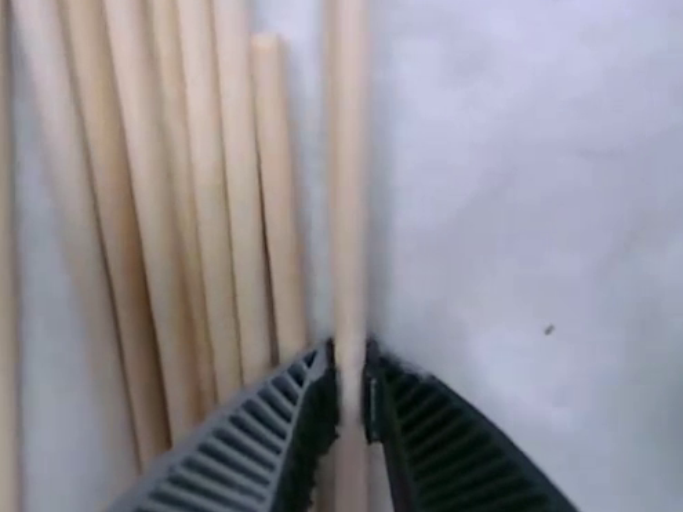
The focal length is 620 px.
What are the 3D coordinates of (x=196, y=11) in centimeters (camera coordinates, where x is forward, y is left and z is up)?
(11.0, 2.5, 4.2)

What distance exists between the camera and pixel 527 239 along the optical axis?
115 mm

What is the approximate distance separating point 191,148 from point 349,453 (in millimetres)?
68

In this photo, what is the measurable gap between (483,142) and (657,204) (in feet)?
0.109

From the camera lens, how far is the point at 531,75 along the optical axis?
0.105 metres

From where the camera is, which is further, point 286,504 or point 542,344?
point 542,344

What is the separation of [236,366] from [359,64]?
68mm

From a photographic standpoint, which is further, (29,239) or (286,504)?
(29,239)

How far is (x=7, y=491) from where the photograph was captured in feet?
0.494

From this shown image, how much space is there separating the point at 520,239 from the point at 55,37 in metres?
0.092

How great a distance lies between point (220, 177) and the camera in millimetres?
120

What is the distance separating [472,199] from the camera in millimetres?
114

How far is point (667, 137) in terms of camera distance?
4.13 inches

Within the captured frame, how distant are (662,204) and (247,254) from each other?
78 mm

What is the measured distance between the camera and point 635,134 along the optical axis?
10.6 cm

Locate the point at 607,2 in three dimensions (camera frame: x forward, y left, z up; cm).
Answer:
(10.0, -4.4, 4.2)

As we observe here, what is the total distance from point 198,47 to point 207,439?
0.220 feet

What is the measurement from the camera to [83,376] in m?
0.141

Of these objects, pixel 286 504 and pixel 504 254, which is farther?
pixel 504 254

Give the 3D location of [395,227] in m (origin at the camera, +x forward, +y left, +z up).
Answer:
(0.119, -0.010, 0.006)

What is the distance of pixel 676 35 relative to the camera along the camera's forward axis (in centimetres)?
10.0
